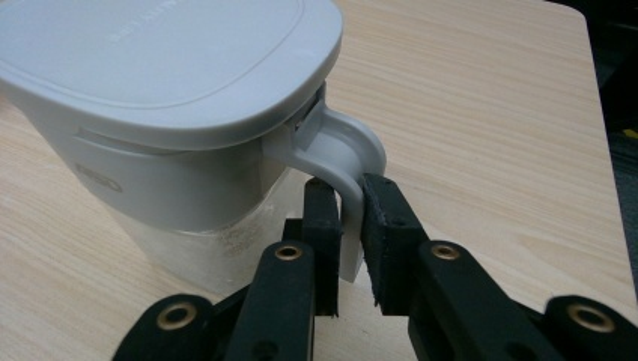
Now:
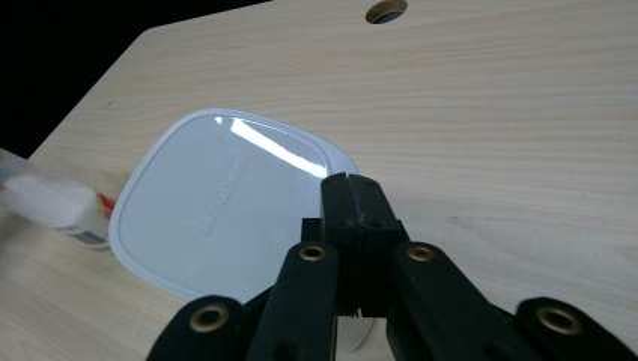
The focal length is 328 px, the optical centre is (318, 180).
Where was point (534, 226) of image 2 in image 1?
[456, 204]
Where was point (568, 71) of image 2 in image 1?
[499, 89]
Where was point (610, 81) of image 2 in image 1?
[528, 107]
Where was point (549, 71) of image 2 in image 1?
[486, 84]
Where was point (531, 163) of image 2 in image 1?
[461, 151]
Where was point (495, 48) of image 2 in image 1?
[445, 52]
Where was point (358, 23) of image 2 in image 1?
out of view
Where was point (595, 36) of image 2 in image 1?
[521, 71]
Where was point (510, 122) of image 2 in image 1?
[448, 113]
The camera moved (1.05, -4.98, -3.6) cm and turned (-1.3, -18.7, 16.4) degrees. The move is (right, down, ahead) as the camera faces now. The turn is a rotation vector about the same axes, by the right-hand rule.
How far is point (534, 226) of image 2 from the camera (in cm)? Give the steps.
In image 1: (456, 204)
Lens distortion: small
With the camera's turn undone = (456, 204) rotated by (1.3, 18.7, -16.4) degrees = (607, 134)
Shift in y = 134 - 226 = -92 px
Pixels from centre = 134 - 180 = -46 px
Depth = (focal length × move down - pixels from centre × move ahead) / shift = (328 × (-4.98) - (-46) × (-3.6)) / (-92) = (-1633.44 - 165.6) / (-92) = -1799.04 / (-92) = 19.6 cm
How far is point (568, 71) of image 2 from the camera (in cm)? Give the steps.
In image 1: (499, 89)
Lens distortion: small
With the camera's turn undone = (499, 89) rotated by (1.3, 18.7, -16.4) degrees = (628, -25)
Shift in y = -25 - 71 = -96 px
Pixels from centre = -25 - 180 = -205 px
Depth = (focal length × move down - pixels from centre × move ahead) / shift = (328 × (-4.98) - (-205) × (-3.6)) / (-96) = (-1633.44 - 738) / (-96) = -2371.44 / (-96) = 24.7 cm
